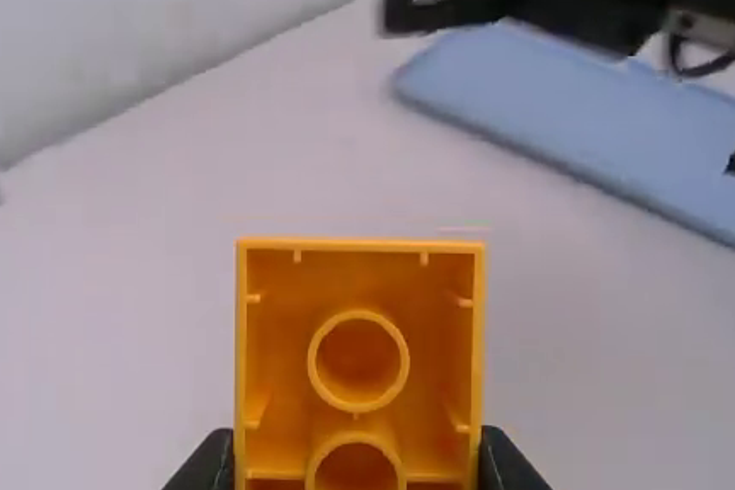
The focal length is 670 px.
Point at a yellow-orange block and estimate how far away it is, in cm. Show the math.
Position in the image: (359, 347)
Opposite edges: (235, 432), (478, 436)
Apparent span = sqrt((478 - 235)^2 + (436 - 432)^2) = 243 px
Physical span ≈ 3.0 cm
Depth = focal length * physical span / apparent span = 670 * 3.0 / 243 = 8.3 cm
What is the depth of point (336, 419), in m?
0.084
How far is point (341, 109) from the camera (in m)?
0.608
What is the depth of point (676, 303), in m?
0.474
